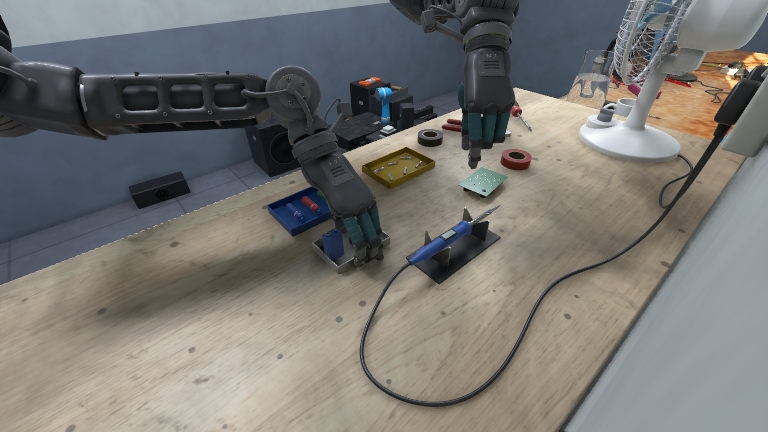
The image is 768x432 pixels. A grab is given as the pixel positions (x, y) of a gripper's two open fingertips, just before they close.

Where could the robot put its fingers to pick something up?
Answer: [[496, 158], [534, 165]]

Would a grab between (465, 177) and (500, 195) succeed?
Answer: Yes

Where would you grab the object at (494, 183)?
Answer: [[460, 179], [500, 195]]

